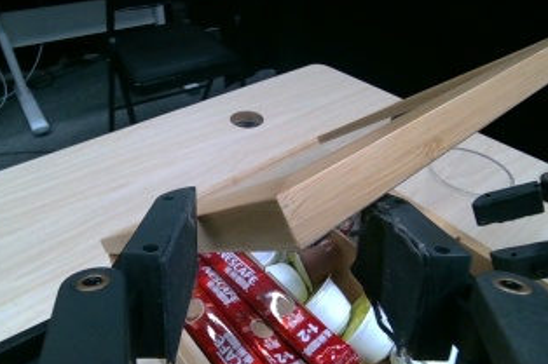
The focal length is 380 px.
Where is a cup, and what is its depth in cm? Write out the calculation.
Pixel: (328, 303)
Edge pixels: (317, 291), (347, 321)
Size in pixels = sqrt((347 - 317)^2 + (321 - 291)^2) = 42 px
True size ≈ 3.0 cm
Distance from the camera = focal length * true size / size in pixels = 380 * 3.0 / 42 = 27.1 cm
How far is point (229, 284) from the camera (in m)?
0.254
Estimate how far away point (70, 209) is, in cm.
40.7
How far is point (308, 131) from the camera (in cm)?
54.0
